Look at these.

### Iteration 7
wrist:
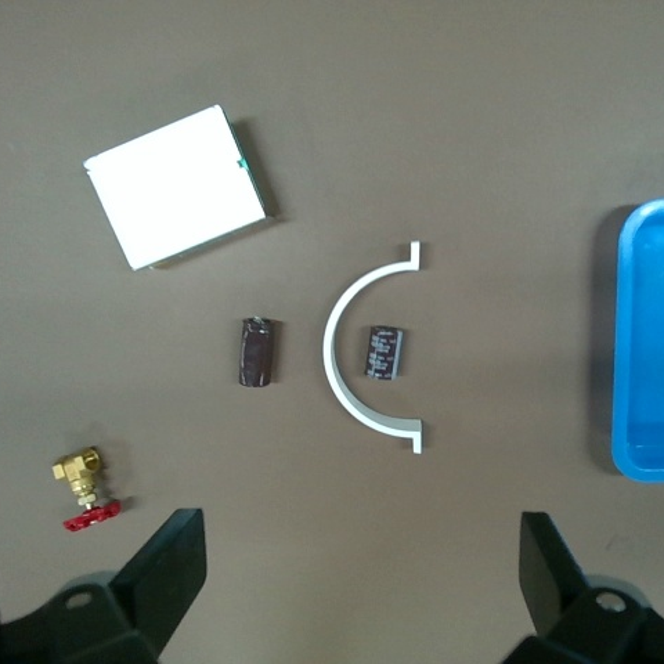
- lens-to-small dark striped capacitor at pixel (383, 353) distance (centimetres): 49.2

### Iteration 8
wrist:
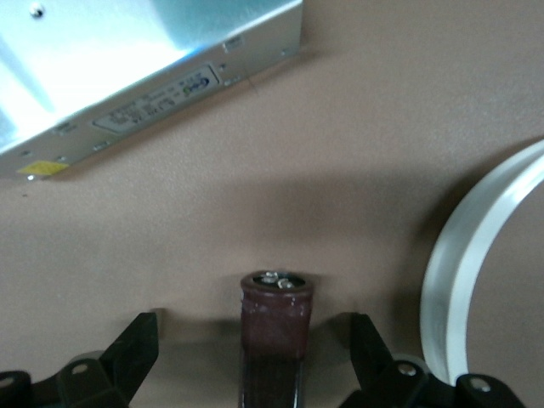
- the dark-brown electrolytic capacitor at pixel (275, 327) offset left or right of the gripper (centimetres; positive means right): 1.1
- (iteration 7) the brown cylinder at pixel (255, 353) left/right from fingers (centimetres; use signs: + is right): -12.1
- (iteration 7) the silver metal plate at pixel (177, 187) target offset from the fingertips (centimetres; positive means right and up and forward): [-17.7, 16.5, 30.7]
